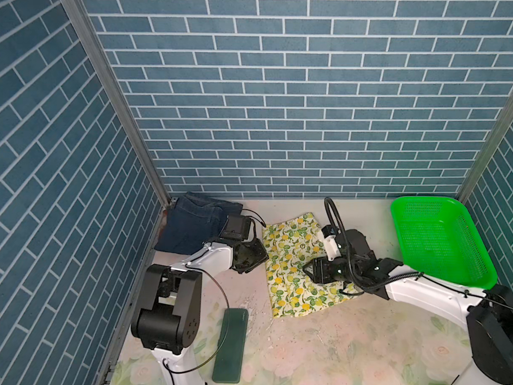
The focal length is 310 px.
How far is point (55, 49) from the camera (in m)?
0.730
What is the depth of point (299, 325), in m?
0.915
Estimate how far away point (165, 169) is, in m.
1.173
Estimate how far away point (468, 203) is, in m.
1.251
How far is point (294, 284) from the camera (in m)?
0.978
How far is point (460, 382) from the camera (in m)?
0.601
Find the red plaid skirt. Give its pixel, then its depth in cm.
(165, 212), 112.0 cm
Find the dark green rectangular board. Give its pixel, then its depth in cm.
(228, 367), 81.6 cm
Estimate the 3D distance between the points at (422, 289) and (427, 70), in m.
0.671
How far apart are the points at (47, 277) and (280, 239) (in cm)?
63.5
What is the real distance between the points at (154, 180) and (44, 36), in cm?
54.4
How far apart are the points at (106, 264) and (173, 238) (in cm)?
21.3
